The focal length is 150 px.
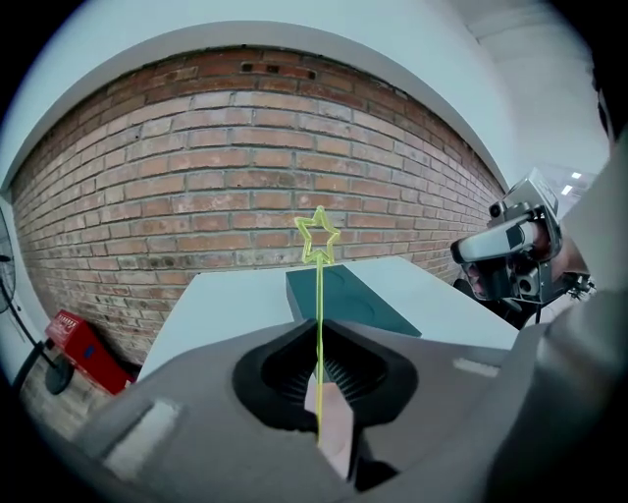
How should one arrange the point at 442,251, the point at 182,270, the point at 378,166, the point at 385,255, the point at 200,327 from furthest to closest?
the point at 442,251 > the point at 385,255 > the point at 378,166 > the point at 182,270 > the point at 200,327

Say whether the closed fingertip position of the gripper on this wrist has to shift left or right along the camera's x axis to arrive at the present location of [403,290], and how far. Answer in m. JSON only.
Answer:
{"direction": "right", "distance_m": 0.250}

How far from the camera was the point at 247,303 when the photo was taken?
12.39 inches

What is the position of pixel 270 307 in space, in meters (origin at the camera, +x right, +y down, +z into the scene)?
(-0.101, 0.129, 0.312)

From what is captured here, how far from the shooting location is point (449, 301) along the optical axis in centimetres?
33.0

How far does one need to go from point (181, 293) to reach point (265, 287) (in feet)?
1.128

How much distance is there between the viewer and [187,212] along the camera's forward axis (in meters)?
0.339

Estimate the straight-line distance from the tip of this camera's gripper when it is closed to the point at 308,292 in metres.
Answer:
0.158

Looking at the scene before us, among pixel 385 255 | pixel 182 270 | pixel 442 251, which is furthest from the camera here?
pixel 442 251

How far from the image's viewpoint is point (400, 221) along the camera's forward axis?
1.891ft

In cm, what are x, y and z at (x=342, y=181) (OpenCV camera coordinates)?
(8.8, -21.9, 44.6)

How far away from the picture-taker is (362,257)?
1.890 feet

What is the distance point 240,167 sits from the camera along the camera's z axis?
0.347 metres

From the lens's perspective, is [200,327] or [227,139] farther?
[227,139]

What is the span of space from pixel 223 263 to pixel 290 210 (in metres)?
0.270

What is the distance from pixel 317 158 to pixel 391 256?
0.505 meters

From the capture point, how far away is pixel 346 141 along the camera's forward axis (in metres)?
0.403

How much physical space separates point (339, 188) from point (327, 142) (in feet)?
0.473

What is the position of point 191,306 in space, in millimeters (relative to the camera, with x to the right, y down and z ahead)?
(-288, 131, 274)

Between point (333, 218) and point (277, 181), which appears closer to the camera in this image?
point (277, 181)

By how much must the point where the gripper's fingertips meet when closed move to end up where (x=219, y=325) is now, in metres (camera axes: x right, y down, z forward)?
(-0.197, 0.096, 0.133)

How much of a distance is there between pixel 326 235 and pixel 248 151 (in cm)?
34.4

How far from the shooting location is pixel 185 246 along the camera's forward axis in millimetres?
366

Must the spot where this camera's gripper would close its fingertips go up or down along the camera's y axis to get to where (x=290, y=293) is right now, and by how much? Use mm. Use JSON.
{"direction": "down", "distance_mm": 33}

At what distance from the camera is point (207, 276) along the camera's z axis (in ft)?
1.286

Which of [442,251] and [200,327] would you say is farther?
[442,251]

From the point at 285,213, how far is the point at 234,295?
265 mm
